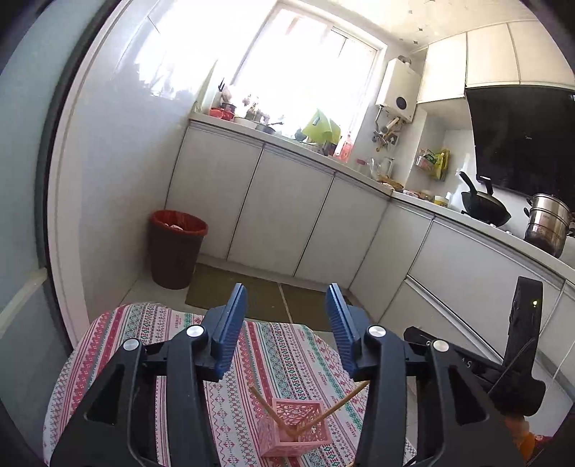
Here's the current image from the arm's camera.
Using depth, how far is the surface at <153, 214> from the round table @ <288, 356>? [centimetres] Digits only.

78.2

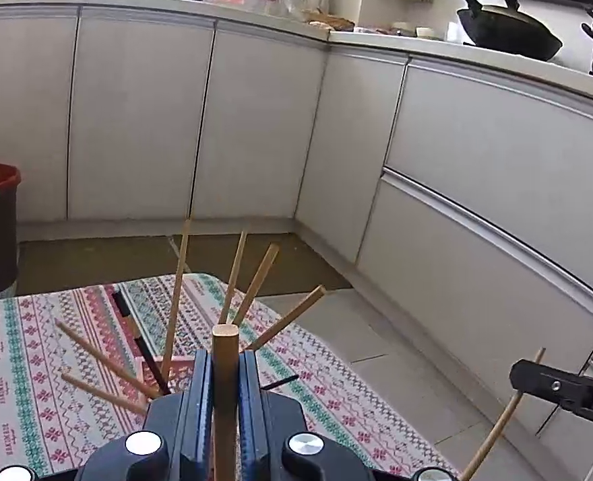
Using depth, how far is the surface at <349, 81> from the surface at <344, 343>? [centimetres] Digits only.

78.4

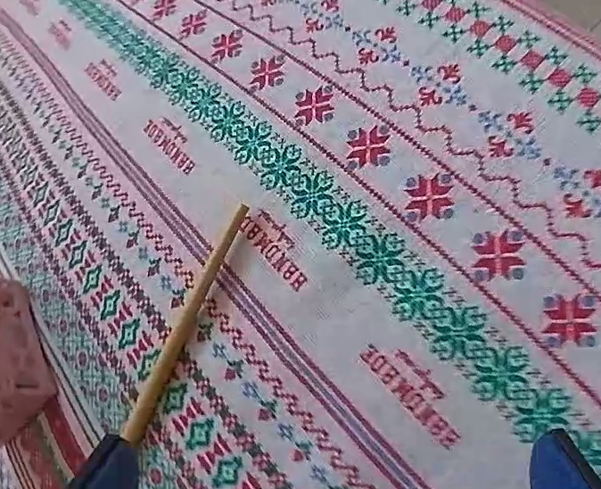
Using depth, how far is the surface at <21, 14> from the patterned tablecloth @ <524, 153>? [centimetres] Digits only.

34.8

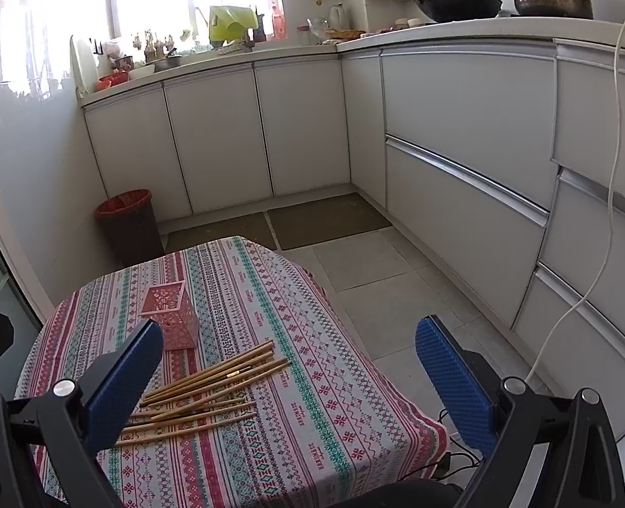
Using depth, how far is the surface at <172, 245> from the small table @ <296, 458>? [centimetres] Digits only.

121.6

